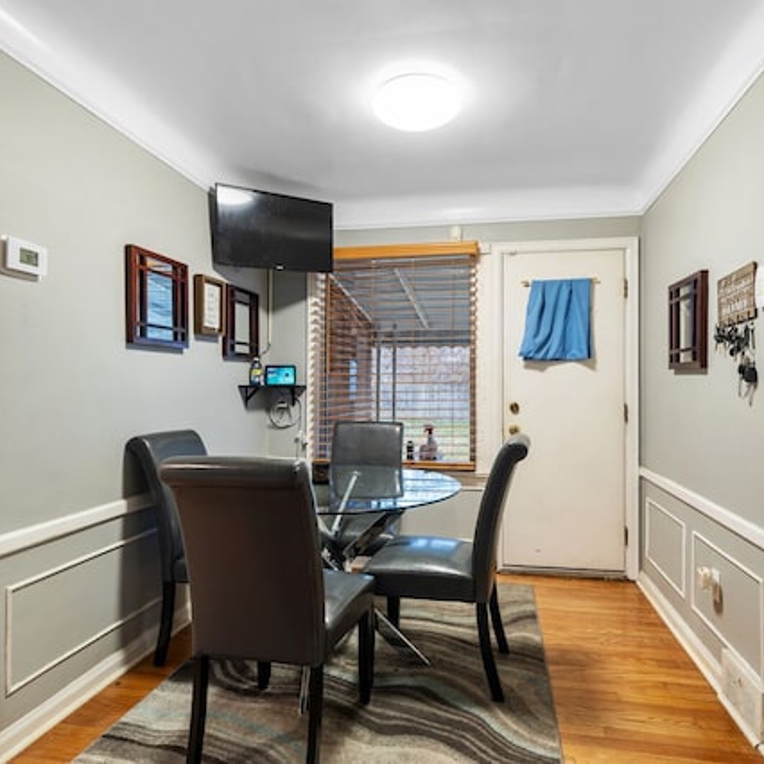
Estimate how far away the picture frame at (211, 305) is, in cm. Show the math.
Edges: (208, 275), (208, 337)
Physical span: about 33.9 cm
Span in the image = 337 - 275 = 62 px
Focal length: about 500 px
Distance from the camera = focal length * physical span / span in the image = 500 * 33.9 / 62 = 273.4 cm
